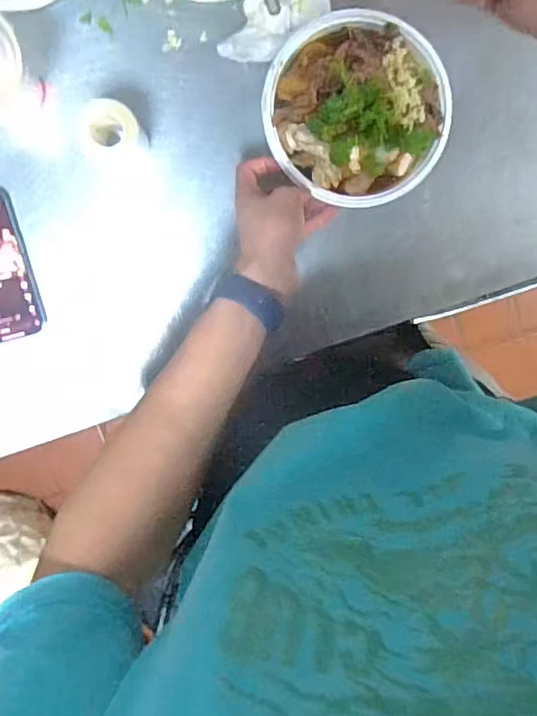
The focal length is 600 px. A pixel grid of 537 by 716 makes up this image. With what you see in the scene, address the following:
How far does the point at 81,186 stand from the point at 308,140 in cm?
23.0

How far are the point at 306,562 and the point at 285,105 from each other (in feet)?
1.299

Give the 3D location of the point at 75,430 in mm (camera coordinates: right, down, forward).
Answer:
(-205, 75, 642)

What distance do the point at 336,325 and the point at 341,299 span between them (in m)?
0.029

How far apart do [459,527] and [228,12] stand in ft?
1.630

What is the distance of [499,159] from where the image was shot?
0.612 metres

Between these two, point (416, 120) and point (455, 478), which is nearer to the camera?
point (455, 478)

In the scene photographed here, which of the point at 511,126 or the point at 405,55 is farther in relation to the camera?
the point at 511,126

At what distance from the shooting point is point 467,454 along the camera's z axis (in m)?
0.359

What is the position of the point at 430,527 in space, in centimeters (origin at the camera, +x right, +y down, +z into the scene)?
(8.5, 8.7, 31.9)

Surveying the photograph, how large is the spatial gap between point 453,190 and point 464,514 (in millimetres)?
411

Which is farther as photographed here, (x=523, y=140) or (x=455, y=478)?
(x=523, y=140)

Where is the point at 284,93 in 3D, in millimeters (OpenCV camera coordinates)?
(15, -241, 524)

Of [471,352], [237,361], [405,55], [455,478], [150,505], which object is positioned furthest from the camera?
[471,352]

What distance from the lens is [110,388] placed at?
0.635 metres

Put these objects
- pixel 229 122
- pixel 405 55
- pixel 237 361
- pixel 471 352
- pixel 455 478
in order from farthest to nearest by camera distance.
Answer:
pixel 471 352 → pixel 229 122 → pixel 405 55 → pixel 237 361 → pixel 455 478

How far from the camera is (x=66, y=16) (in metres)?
0.538

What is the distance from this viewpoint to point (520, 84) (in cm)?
58.5

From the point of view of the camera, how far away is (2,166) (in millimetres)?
565

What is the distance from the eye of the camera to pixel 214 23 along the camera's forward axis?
0.548 m

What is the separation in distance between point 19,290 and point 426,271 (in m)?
0.421

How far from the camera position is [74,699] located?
293 mm

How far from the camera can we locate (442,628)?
262 millimetres
